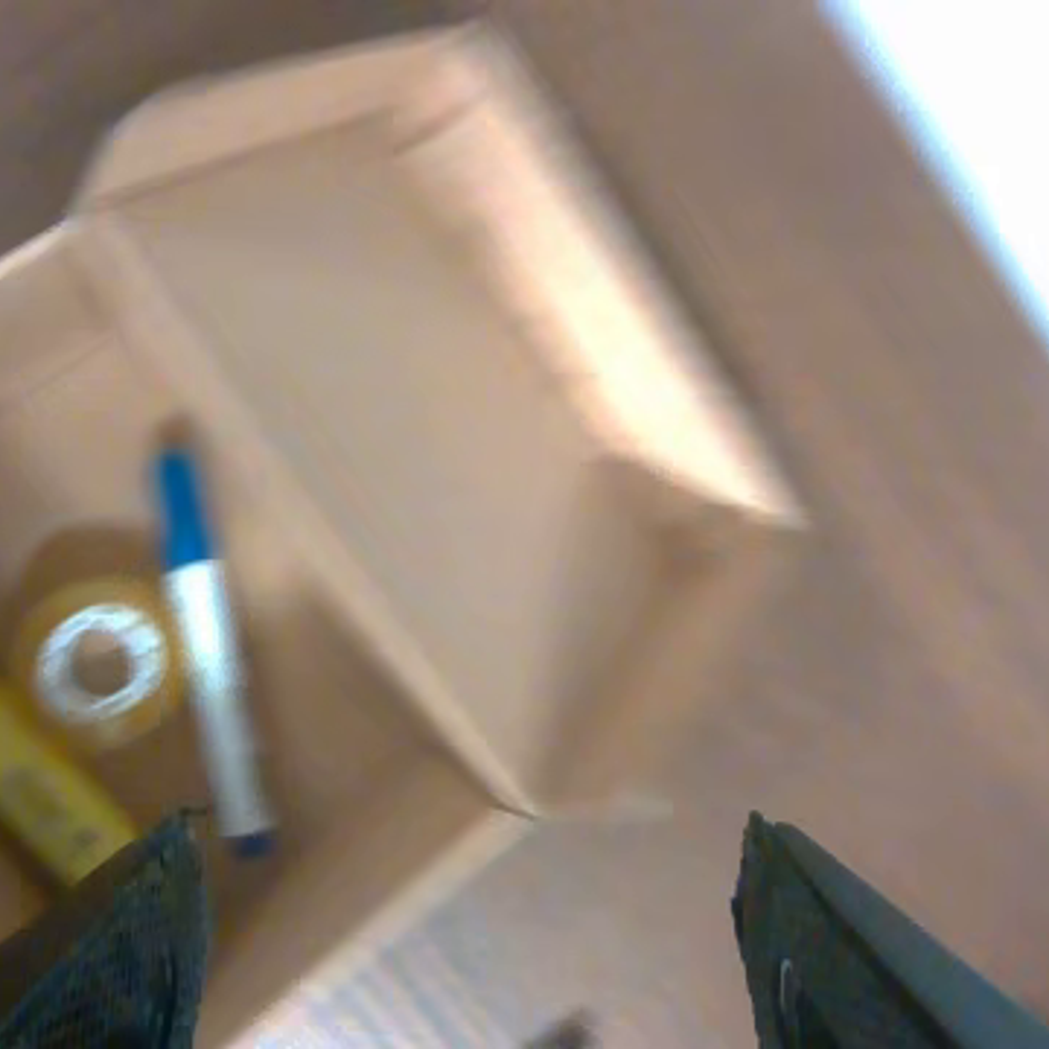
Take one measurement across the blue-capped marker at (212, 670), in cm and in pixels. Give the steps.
Physical size: about 14.4 cm
Edge pixels: (165, 452), (252, 854)
Size in pixels = sqrt((252 - 165)^2 + (854 - 452)^2) = 411 px
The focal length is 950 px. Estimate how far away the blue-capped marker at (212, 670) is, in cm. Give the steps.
Depth = focal length * physical size / size in pixels = 950 * 14.4 / 411 = 33.3 cm
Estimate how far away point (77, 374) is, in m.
0.320
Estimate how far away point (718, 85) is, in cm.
38.8
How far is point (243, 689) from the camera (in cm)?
33.2
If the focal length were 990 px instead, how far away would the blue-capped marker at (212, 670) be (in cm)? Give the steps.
Depth = focal length * physical size / size in pixels = 990 * 14.4 / 411 = 34.7 cm
